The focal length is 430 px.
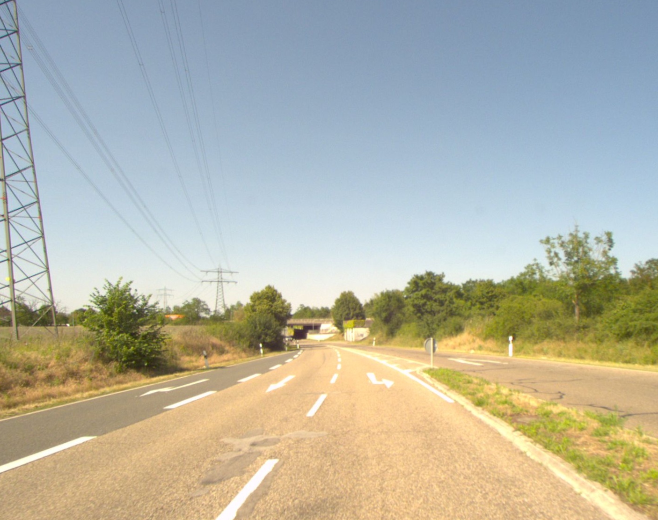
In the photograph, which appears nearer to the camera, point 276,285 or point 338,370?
point 338,370

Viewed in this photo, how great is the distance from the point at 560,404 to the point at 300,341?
184 ft

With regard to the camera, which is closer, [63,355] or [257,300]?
[63,355]

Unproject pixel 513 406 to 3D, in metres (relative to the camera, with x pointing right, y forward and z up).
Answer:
(3.76, 8.00, -2.96)

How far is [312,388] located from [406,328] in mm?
44666

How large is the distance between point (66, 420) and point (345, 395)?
6.70 meters

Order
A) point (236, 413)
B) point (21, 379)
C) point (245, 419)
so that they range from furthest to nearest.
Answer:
point (21, 379) > point (236, 413) > point (245, 419)

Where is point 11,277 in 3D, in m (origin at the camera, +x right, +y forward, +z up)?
(-20.71, 30.39, -1.44)

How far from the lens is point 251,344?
43.3 meters

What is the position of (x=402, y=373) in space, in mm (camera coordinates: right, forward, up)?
(3083, 16969, -4703)

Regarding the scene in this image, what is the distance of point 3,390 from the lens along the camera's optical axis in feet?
45.6

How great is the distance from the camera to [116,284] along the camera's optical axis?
22.4 metres

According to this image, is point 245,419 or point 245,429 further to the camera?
point 245,419

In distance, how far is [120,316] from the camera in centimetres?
2155

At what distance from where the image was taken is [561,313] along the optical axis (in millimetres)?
24780

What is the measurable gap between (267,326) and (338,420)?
129ft

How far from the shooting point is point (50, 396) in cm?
1449

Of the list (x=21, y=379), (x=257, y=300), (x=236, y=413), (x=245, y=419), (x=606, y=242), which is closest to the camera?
(x=245, y=419)

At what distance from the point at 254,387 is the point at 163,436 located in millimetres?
7337

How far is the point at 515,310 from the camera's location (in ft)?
100

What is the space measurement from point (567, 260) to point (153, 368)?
23.1 metres

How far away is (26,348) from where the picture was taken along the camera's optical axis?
18997 mm

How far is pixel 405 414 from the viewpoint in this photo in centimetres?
843
